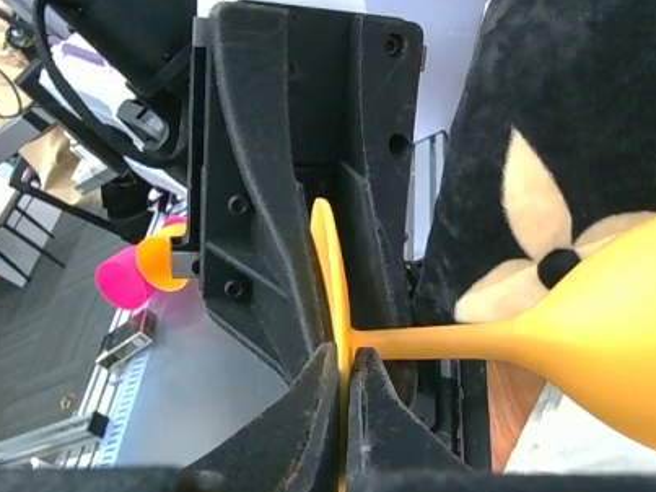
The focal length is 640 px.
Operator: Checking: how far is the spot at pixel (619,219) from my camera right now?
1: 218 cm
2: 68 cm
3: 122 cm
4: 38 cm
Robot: 4
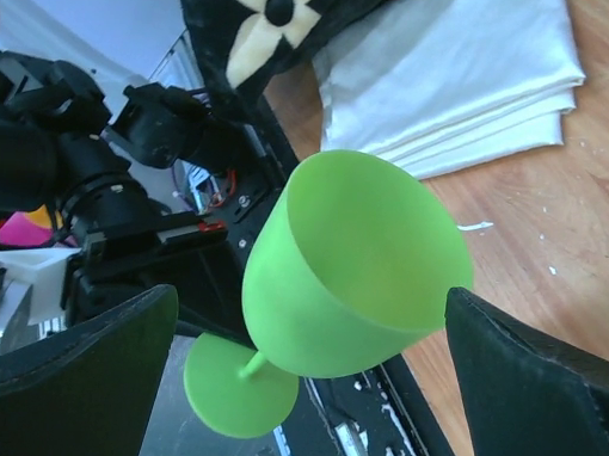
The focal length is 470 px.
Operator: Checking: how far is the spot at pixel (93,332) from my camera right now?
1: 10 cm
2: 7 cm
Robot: 1
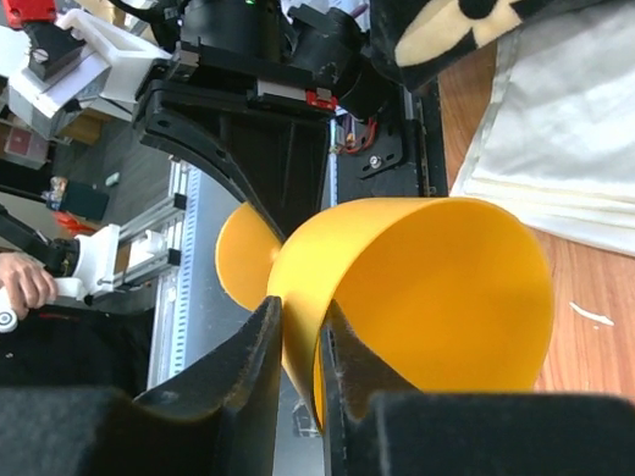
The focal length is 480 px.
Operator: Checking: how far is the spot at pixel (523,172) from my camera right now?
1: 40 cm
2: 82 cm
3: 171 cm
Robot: 1
